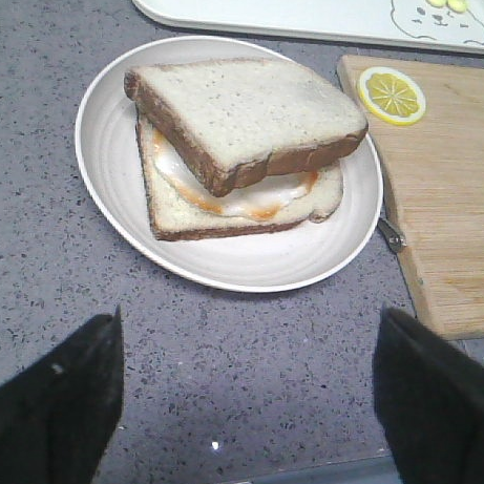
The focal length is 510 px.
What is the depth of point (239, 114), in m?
0.30
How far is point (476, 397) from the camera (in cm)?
7.7
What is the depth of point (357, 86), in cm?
40.4
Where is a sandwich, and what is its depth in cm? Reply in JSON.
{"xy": [243, 138], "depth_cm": 28.5}
